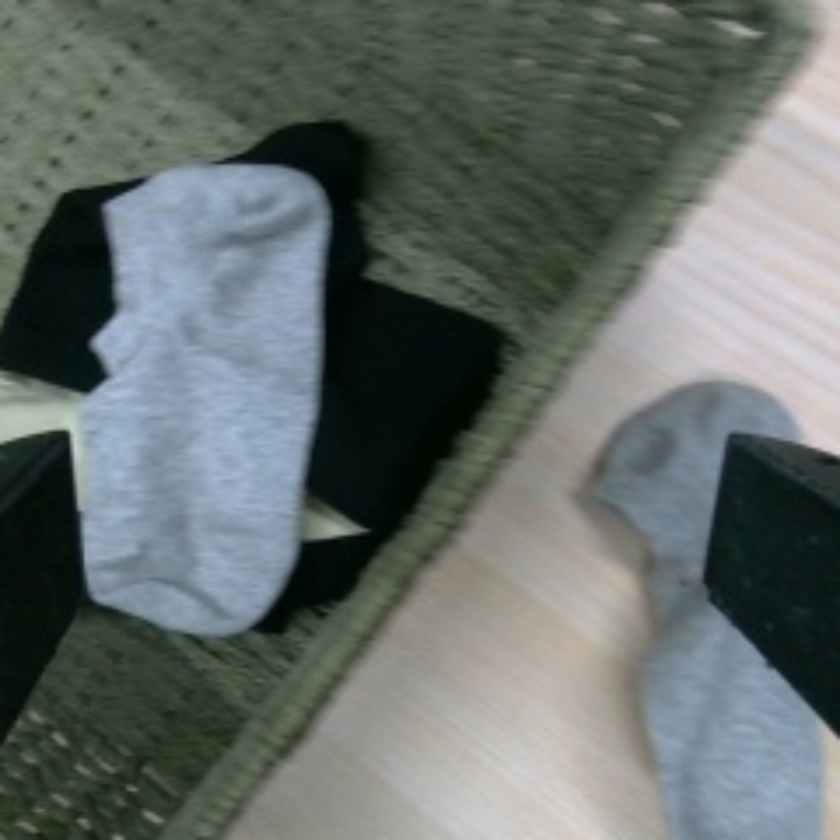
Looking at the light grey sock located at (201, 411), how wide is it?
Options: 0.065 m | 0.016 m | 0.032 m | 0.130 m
0.065 m
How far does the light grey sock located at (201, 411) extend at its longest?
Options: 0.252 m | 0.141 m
0.141 m
